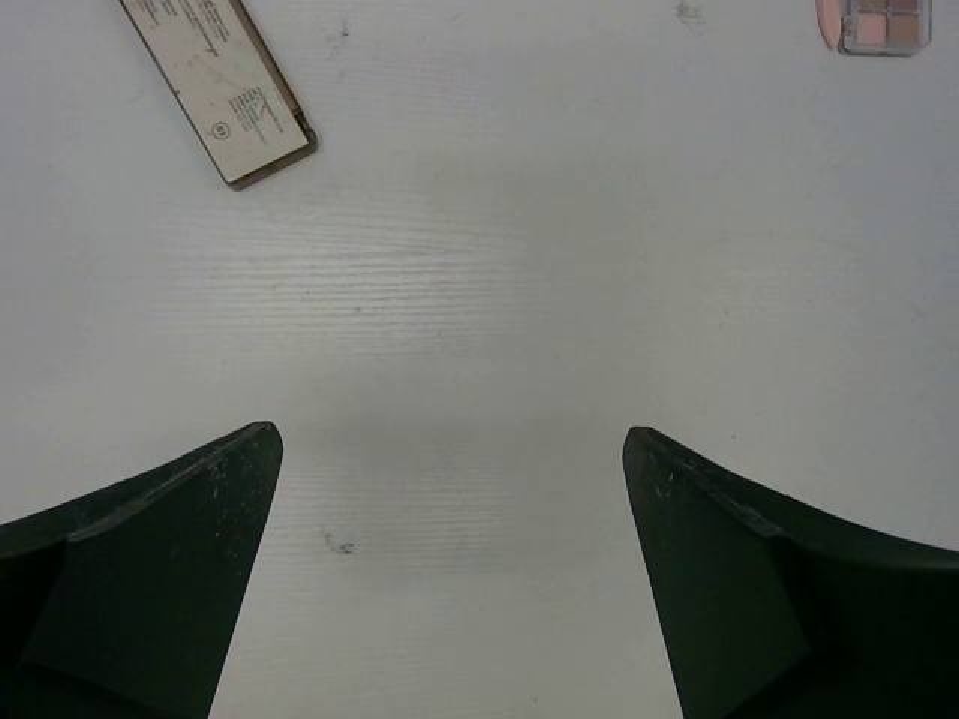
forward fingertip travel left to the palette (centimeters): 29.1
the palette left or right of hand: right
